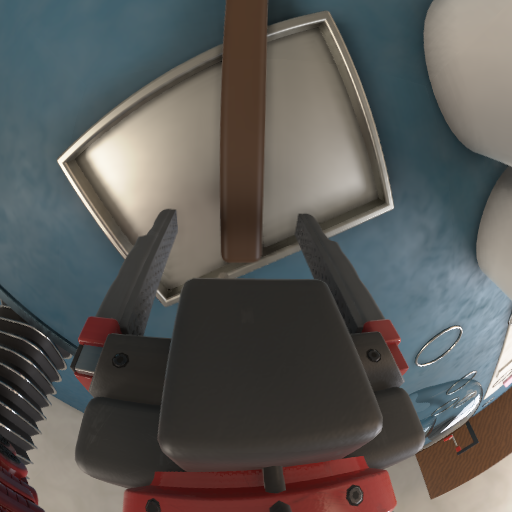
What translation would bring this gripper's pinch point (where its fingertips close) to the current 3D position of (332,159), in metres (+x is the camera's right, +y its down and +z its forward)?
(0.071, -0.051, 0.010)

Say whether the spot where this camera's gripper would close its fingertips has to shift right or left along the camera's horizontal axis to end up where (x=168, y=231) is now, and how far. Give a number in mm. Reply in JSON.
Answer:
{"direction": "left", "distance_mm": 38}

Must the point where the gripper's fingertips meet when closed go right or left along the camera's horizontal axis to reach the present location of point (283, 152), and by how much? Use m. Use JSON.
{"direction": "right", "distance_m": 0.033}

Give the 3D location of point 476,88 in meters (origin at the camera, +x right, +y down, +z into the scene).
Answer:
(0.162, -0.123, 0.103)

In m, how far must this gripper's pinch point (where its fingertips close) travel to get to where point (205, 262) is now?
0.07

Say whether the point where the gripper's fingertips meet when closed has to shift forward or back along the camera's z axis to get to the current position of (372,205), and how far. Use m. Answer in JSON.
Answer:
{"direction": "forward", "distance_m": 0.023}

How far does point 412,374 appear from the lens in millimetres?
414

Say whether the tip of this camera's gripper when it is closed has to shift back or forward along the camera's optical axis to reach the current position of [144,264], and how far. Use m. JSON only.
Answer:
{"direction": "back", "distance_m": 0.062}

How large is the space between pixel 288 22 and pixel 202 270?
207mm

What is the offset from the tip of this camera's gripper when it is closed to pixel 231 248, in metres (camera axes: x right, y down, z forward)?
(-0.002, 0.018, -0.015)

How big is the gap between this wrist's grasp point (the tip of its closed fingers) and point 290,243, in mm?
53

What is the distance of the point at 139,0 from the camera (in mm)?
102

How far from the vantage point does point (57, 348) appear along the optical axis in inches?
22.50

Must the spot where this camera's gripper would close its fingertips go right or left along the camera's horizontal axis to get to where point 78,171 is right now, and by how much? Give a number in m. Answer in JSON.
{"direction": "left", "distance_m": 0.127}

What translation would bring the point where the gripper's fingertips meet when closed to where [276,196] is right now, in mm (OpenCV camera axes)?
(28, -23, 24)

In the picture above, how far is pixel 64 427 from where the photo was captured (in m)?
1.82

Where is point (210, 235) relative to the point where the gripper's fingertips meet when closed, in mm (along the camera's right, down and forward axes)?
(-25, 6, 37)

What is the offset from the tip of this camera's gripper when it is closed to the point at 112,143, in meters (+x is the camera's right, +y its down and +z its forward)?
(-0.096, -0.062, -0.012)

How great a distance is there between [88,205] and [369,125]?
0.712 ft

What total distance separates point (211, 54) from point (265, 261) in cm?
15.7
